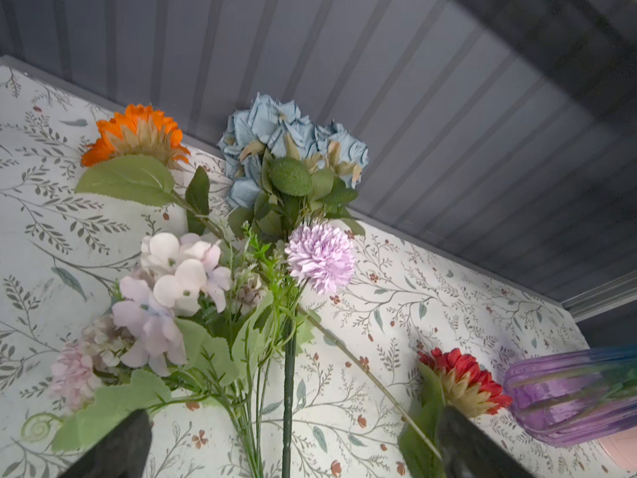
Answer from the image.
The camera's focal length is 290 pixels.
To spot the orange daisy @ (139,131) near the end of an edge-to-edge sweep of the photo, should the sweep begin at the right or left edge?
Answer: Right.
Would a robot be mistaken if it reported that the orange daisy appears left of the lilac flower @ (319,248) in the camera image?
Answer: No.
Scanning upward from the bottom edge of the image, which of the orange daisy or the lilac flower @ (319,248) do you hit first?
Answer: The lilac flower.
